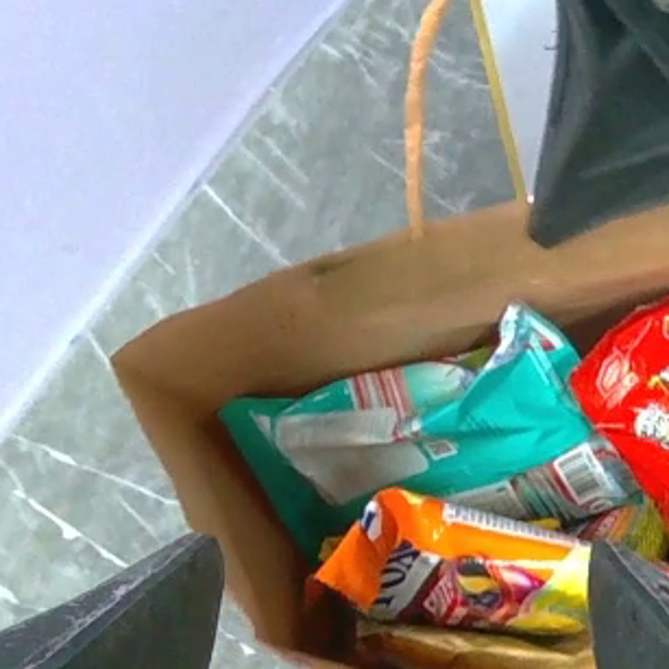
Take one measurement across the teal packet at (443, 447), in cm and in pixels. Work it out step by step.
Actual span ≈ 14.9 cm
Endpoints: (276, 505), (574, 402)
Span in the image = √((574 - 276)² + (505 - 402)²) = 315 px
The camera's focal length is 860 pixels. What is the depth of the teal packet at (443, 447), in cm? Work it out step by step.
Distance = focal length · actual span / span in the image = 860 · 14.9 / 315 = 40.7 cm
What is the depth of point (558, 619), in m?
0.336
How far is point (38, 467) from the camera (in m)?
0.606
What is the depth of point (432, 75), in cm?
68.4
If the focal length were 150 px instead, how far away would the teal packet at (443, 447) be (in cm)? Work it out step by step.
Distance = focal length · actual span / span in the image = 150 · 14.9 / 315 = 7.1 cm
